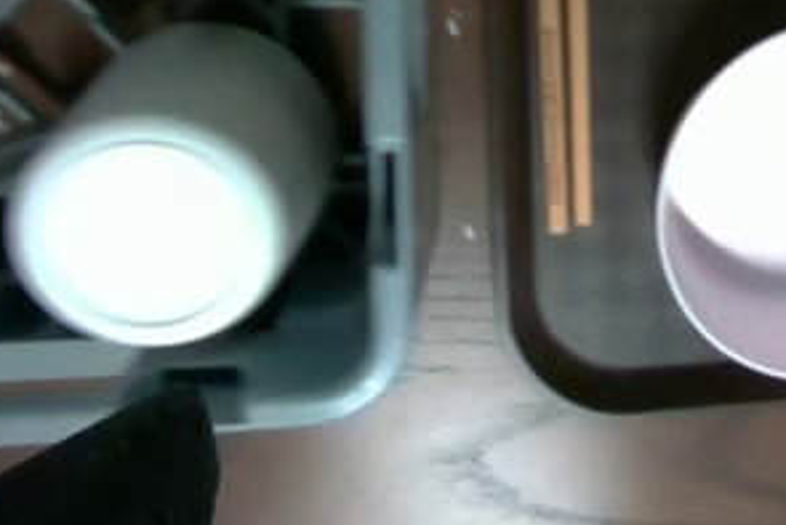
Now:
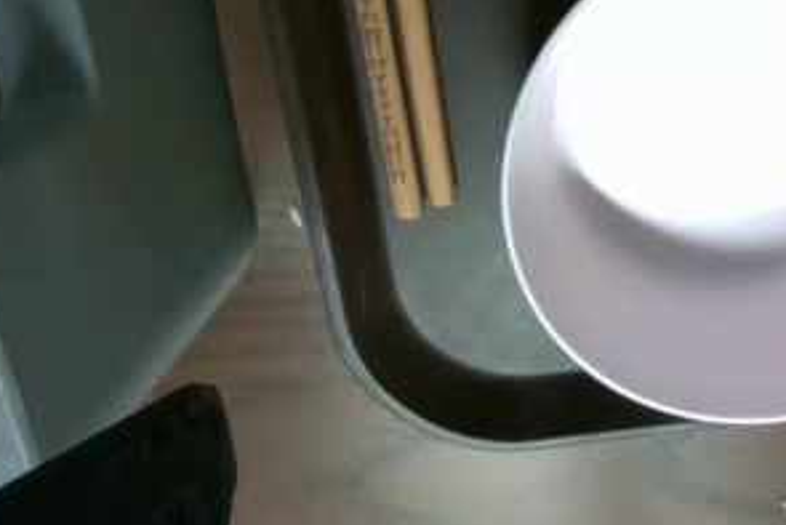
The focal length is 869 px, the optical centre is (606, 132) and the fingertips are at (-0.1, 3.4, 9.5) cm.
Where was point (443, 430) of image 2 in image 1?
[566, 402]
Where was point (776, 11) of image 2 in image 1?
out of view
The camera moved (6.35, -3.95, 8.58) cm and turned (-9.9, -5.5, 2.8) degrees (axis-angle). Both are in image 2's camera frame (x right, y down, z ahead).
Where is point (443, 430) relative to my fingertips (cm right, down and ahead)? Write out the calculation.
Match in image 1: (566, 402)
Lens distortion: small
Corrected for the turn = (566, 402) rotated by (9.9, 5.5, -2.8) degrees = (659, 244)
Parallax in x = 659 - 443 = 216 px
Pixels from centre = 659 - 606 = 53 px
Depth = (focal length · move right - pixels from centre · move ahead) / parallax = (869 · 6.35 - 53 · 8.58) / 216 = (5518.15 - 454.74) / 216 = 5063.41 / 216 = 23.4 cm
Right of the camera = (x - centre x) · depth / focal length = (443 - 606) · 23.4 / 869 = -4.4 cm
Down from the camera = (y - centre y) · depth / focal length = (430 - 132) · 23.4 / 869 = 8.0 cm
Offset = (right, down, depth) - fingertips = (-4.4, 8.0, 23.4) - (-0.1, 3.4, 9.5) = (-4.3, 4.6, 13.9) cm
Between the fingers? no
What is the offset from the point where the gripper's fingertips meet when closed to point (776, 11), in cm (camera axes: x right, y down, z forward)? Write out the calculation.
Match in image 1: out of view, so can't triangulate
Depth by eye ≈ 21.6 cm
Right of the camera = (x - centre x) · depth / focal length = (776 - 606) · 21.6 / 869 = 4.2 cm
Down from the camera = (y - centre y) · depth / focal length = (11 - 132) · 21.6 / 869 = -3.0 cm
Offset = (right, down, depth) - fingertips = (4.2, -3.0, 21.6) - (-0.1, 3.4, 9.5) = (4.3, -6.4, 12.1) cm
Between the fingers? no
